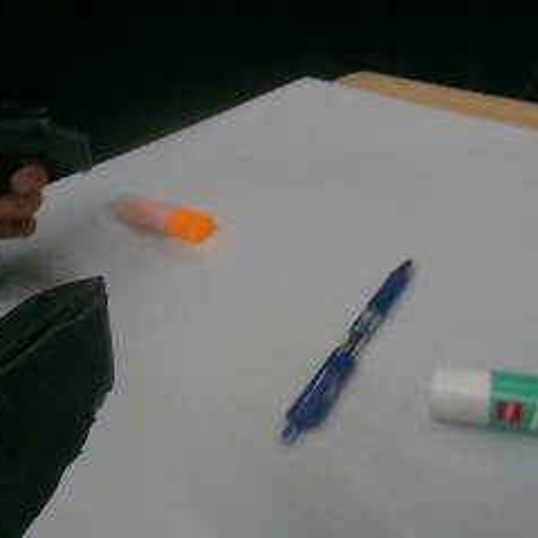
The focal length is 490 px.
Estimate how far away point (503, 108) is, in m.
0.55
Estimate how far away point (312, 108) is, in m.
0.59
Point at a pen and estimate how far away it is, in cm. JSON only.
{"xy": [350, 346], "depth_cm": 27.1}
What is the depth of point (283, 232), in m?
0.39
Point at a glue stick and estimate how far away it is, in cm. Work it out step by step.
Location: (525, 409)
Opposite edges: (525, 434), (535, 374)
Size in pixels = sqrt((535 - 525)^2 + (434 - 374)^2) = 61 px
Real size ≈ 2.7 cm
Distance = focal length * real size / size in pixels = 490 * 2.7 / 61 = 21.7 cm
